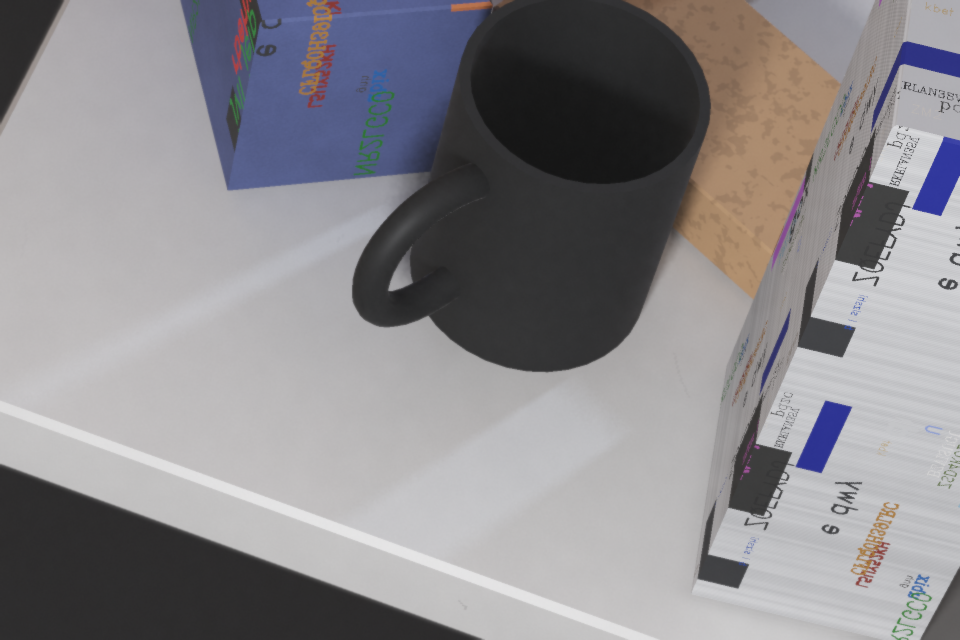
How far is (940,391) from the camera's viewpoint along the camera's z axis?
0.896 m

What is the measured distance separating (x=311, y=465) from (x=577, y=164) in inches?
4.90

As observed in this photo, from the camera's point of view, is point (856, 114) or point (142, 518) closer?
point (856, 114)

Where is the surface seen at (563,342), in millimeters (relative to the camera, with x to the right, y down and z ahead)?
(23, 6, 1012)

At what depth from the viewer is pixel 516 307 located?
0.999 metres

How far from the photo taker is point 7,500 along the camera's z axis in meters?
1.773

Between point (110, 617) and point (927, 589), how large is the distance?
2.740ft

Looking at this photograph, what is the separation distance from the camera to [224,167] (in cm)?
104.0

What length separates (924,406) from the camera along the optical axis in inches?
35.53

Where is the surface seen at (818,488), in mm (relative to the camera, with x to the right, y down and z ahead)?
(87, 43, 938)

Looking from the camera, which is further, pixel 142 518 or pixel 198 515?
pixel 142 518

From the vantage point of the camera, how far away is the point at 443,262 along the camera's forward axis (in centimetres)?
100.6

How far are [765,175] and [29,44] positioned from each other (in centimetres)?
94.9

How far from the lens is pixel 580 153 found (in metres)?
1.044

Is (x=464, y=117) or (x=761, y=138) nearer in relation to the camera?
(x=464, y=117)

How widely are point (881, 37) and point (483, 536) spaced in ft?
0.641

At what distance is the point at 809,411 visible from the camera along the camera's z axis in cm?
91.2
